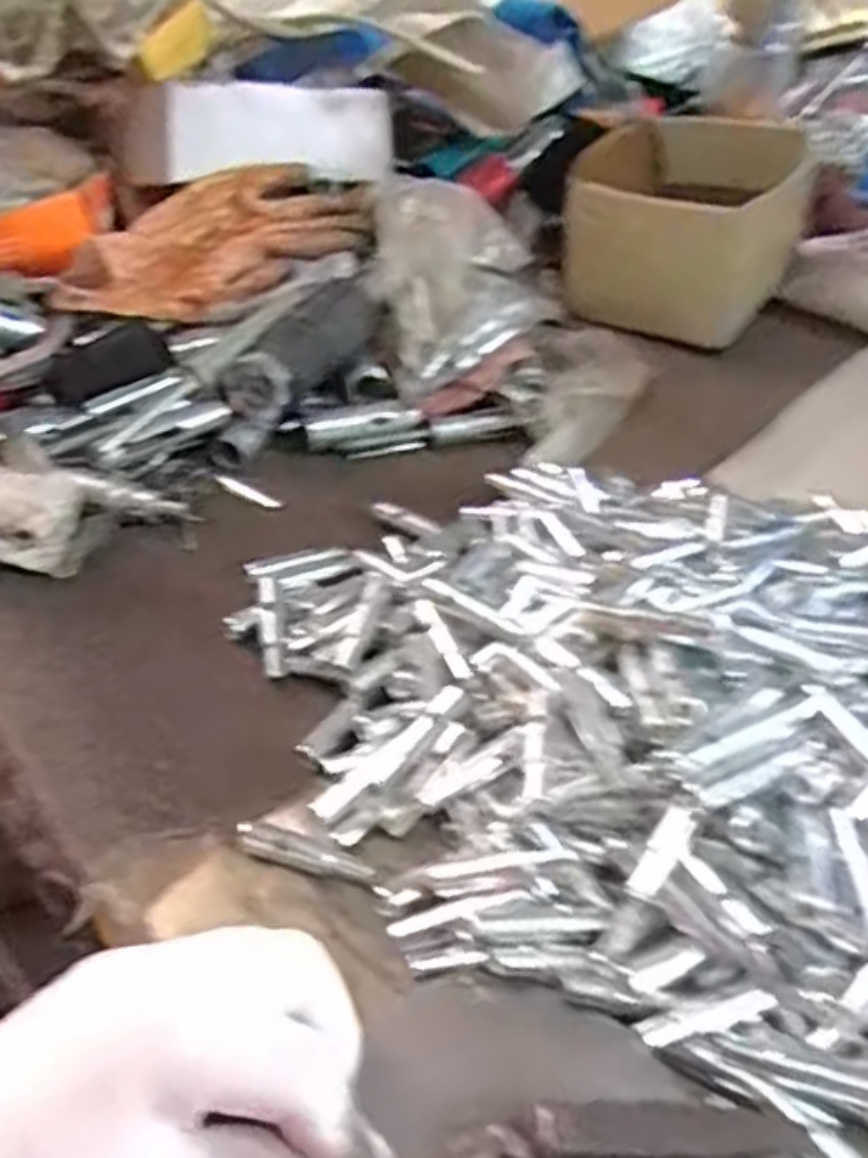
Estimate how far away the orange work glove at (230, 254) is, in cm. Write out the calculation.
Edges: (83, 312), (344, 185)
Actual size ≈ 18.4 cm
Size in pixels = √((344 - 83)² + (312 - 185)²) = 290 px
Focal length ≈ 1000 px
Distance from the camera = focal length · actual size / size in pixels = 1000 · 18.4 / 290 = 63.4 cm
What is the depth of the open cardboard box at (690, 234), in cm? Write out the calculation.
Edges: (562, 227), (806, 227)
Actual size ≈ 17.4 cm
Size in pixels = 806 - 562 = 244 px
Distance from the camera = focal length · actual size / size in pixels = 1000 · 17.4 / 244 = 71.3 cm
